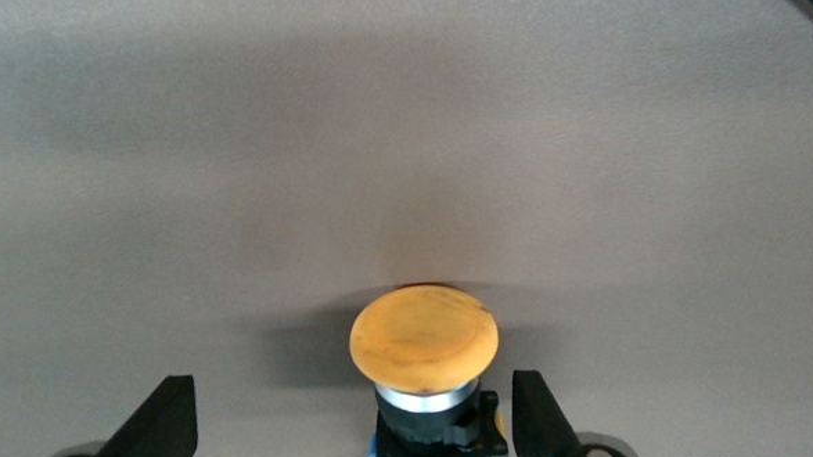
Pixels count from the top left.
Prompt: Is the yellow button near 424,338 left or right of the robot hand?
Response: right

